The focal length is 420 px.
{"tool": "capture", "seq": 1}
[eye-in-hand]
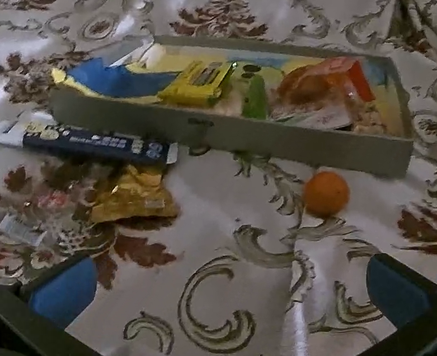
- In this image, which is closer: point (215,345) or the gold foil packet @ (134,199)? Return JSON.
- {"estimate": "point (215,345)"}
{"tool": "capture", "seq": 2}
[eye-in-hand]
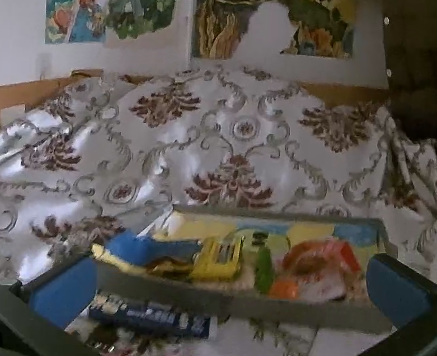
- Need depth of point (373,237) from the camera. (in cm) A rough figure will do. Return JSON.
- {"estimate_cm": 60}
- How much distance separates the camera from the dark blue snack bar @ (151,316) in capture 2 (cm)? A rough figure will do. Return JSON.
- {"estimate_cm": 42}
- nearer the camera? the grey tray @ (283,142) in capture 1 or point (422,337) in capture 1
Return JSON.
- {"estimate": "point (422,337) in capture 1"}
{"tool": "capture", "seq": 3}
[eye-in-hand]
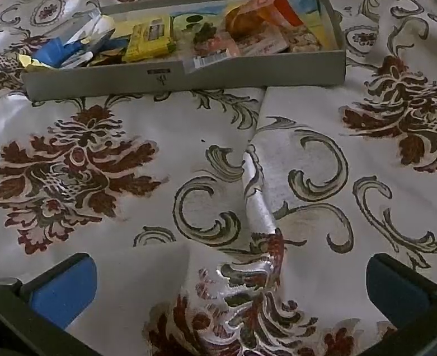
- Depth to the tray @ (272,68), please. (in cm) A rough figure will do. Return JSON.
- {"estimate_cm": 39}
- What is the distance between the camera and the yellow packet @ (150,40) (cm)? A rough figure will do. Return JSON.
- {"estimate_cm": 44}
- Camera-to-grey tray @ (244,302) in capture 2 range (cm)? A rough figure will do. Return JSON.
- {"estimate_cm": 43}
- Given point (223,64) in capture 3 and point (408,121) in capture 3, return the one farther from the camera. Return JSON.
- {"estimate": "point (223,64) in capture 3"}
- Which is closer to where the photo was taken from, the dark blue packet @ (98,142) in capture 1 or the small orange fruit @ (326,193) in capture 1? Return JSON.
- {"estimate": "small orange fruit"}
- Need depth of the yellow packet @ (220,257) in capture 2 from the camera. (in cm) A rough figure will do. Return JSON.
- {"estimate_cm": 50}
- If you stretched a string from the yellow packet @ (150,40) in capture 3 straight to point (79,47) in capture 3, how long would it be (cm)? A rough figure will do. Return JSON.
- {"estimate_cm": 16}
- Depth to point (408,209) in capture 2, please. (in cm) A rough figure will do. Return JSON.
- {"estimate_cm": 64}
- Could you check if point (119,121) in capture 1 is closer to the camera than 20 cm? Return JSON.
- {"estimate": false}
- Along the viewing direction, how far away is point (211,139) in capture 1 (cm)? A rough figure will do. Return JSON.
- {"estimate_cm": 37}
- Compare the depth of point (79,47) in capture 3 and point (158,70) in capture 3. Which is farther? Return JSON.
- {"estimate": "point (79,47) in capture 3"}
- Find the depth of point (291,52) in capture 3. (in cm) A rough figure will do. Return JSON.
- {"estimate_cm": 39}
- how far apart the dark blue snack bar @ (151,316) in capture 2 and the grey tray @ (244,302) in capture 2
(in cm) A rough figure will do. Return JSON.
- {"estimate_cm": 10}
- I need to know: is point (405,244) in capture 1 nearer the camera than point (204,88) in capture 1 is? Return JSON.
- {"estimate": true}
